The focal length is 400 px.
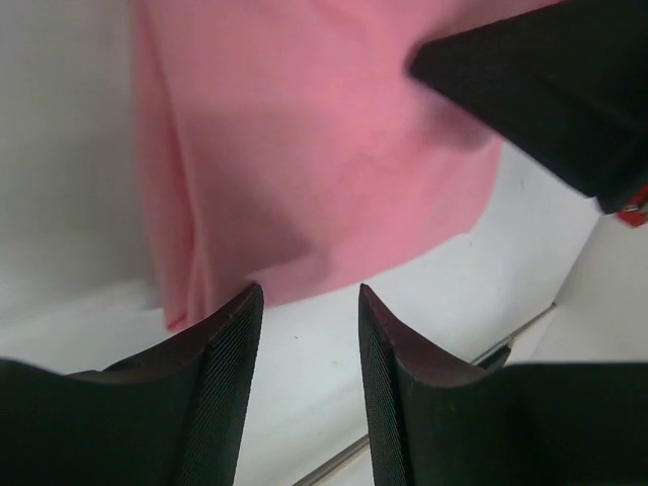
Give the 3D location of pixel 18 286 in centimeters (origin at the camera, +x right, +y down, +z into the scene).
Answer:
(-8.9, 1.1, 11.4)

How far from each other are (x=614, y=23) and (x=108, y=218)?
16.8cm

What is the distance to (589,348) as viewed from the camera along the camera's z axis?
684 millimetres

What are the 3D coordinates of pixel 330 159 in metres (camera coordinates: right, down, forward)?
(0.003, -0.037, 0.167)

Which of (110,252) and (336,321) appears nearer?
(110,252)

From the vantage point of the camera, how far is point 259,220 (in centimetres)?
15.7

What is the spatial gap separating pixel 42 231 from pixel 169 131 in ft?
0.15

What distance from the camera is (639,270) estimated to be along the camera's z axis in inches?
24.04

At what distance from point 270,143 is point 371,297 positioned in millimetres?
66

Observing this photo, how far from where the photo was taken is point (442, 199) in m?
0.23

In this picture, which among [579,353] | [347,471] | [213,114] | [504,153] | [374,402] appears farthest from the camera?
[579,353]

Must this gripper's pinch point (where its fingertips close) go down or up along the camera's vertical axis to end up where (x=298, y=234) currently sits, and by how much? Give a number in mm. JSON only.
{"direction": "up", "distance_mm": 22}

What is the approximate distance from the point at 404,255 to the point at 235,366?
15.6cm

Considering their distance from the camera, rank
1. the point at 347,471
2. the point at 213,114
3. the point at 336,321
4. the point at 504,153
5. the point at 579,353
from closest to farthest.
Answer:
1. the point at 213,114
2. the point at 336,321
3. the point at 504,153
4. the point at 347,471
5. the point at 579,353

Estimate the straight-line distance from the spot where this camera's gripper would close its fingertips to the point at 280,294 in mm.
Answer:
38

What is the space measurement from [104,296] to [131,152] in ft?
0.17

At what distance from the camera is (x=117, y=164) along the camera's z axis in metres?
0.12

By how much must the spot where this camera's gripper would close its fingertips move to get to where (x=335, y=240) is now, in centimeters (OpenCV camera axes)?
(1.2, -2.0, 3.8)

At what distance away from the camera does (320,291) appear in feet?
0.66

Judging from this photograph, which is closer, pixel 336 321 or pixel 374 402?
pixel 374 402

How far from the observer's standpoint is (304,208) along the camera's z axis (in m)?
0.17

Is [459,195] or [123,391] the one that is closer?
[123,391]

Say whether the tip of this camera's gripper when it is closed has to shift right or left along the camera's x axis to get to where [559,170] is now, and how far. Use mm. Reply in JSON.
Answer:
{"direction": "right", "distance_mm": 89}

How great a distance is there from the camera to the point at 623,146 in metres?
0.13

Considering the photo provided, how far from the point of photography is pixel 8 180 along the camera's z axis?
0.332 ft

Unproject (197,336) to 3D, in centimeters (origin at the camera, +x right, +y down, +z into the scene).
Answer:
(-3.0, 2.1, 9.4)

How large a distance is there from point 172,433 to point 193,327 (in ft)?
0.13
